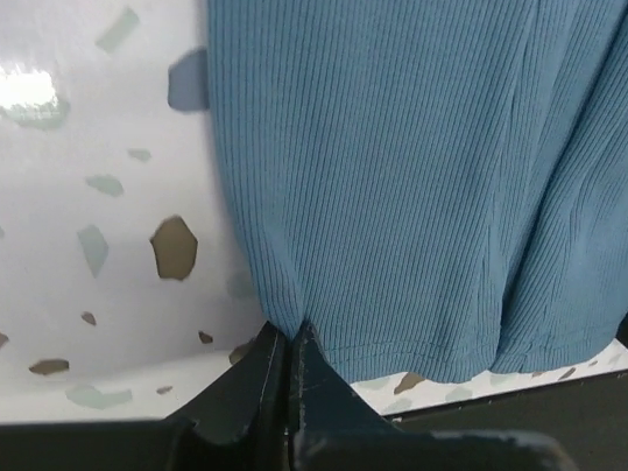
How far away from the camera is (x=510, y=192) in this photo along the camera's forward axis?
142 millimetres

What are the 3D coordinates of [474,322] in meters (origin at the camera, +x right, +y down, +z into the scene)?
(0.056, 0.030, 0.157)

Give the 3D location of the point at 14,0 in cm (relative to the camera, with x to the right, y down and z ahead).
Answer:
(-5.7, -4.5, 8.8)

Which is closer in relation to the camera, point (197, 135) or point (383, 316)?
point (197, 135)

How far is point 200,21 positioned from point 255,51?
0.51 inches

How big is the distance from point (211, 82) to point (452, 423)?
18.2cm

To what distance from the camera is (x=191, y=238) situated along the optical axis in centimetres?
12.5

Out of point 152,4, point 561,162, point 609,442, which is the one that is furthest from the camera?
point 609,442

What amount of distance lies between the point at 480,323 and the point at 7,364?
151mm

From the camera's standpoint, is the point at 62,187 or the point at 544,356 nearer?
the point at 62,187

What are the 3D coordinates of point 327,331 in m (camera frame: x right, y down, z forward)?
(0.005, 0.032, 0.149)

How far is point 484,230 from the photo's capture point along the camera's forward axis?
14.2 cm

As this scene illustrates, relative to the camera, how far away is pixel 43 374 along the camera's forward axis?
132mm

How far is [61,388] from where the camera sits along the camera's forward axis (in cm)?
13.7

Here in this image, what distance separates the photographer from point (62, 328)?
0.415 feet

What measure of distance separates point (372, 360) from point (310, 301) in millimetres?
36

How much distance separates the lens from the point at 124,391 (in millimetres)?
145

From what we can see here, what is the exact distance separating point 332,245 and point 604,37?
9.6 cm

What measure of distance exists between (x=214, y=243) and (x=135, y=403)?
0.066 m

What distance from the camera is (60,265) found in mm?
117

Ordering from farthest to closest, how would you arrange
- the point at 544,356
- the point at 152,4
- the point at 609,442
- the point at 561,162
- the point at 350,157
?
the point at 609,442 → the point at 544,356 → the point at 561,162 → the point at 350,157 → the point at 152,4

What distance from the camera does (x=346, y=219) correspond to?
133 millimetres

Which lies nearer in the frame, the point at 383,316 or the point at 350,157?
the point at 350,157
